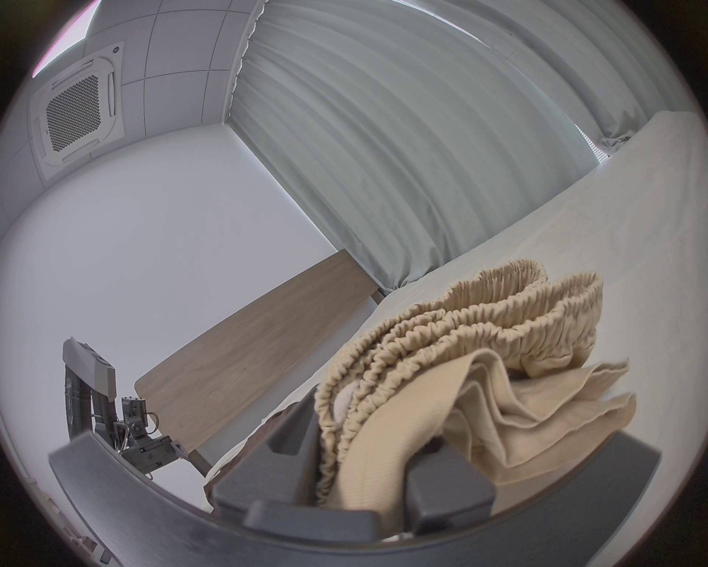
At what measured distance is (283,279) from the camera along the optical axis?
45.74 inches

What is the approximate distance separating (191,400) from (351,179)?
1435 mm

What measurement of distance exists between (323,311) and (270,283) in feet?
1.198

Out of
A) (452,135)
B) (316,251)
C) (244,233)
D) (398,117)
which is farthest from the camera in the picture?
(316,251)

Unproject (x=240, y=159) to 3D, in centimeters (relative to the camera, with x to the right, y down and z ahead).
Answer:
(-103.4, -114.1, 139.8)

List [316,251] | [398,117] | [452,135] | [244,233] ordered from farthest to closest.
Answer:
[316,251] > [244,233] > [398,117] > [452,135]

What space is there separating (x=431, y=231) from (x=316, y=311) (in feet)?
2.572

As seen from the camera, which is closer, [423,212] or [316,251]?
[423,212]

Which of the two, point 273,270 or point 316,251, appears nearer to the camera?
point 273,270

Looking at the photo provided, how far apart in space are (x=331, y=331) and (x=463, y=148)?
3.741 feet

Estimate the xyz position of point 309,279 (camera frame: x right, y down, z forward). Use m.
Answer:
(-0.270, -0.028, 1.159)

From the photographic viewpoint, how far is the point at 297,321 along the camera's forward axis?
1.003m

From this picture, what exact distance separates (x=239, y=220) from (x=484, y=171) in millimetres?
1461

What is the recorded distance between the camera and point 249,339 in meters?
0.842

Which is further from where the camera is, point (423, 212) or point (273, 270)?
point (273, 270)

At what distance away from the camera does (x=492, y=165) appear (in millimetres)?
637

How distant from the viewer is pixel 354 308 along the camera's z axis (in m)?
1.215

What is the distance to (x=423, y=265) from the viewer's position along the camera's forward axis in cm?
109.8

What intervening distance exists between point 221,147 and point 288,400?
7.034 feet

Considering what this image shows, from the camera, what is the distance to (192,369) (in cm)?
65.2

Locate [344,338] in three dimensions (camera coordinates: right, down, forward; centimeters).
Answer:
(-5.5, 31.9, 110.4)

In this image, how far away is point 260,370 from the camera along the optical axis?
79.8 cm

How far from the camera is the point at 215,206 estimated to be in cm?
111.0
